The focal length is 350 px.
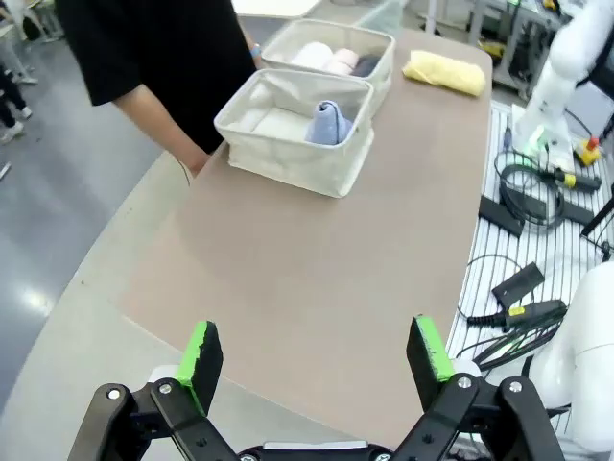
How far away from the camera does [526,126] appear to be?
2.972 ft

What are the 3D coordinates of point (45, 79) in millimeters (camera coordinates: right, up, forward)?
(-2977, 1774, 2897)

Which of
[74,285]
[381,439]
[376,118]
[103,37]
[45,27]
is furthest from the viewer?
[45,27]

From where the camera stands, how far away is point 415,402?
492 millimetres

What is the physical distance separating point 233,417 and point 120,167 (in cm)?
167.7

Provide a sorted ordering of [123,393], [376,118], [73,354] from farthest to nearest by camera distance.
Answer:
[73,354]
[376,118]
[123,393]

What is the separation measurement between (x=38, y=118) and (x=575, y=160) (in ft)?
12.857

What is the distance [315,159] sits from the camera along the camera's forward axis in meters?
0.621

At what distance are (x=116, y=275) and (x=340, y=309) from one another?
4.811 ft

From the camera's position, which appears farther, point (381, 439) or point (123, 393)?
point (381, 439)

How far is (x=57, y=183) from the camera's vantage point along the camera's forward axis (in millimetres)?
2021

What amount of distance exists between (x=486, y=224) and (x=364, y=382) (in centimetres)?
53.6

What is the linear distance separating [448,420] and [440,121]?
84.0 centimetres

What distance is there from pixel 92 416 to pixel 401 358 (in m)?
0.524

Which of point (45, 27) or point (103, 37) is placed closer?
point (103, 37)

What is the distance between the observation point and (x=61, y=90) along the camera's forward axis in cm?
269.6

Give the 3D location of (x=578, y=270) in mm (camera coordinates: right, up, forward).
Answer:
(725, -96, 716)

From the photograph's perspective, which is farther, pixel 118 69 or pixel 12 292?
pixel 12 292

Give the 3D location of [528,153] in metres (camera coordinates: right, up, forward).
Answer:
(0.694, 0.251, 0.906)

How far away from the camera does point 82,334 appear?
4.757 ft

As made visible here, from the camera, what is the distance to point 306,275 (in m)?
0.616

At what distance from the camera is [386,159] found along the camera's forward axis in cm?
73.6

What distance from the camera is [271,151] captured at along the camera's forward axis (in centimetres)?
65.0
